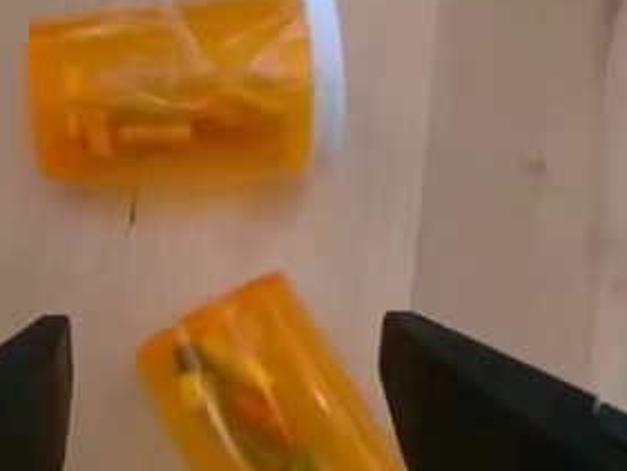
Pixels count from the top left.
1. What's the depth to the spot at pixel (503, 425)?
Roughly 8.2 centimeters from the viewpoint.
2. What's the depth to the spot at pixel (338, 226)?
Roughly 18.9 centimeters from the viewpoint.
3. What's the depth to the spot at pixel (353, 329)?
Roughly 18.5 centimeters from the viewpoint.
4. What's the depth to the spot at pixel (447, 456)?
Roughly 9.4 centimeters from the viewpoint.
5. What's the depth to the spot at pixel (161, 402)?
Roughly 14.7 centimeters from the viewpoint.
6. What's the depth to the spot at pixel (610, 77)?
Roughly 21.6 centimeters from the viewpoint.
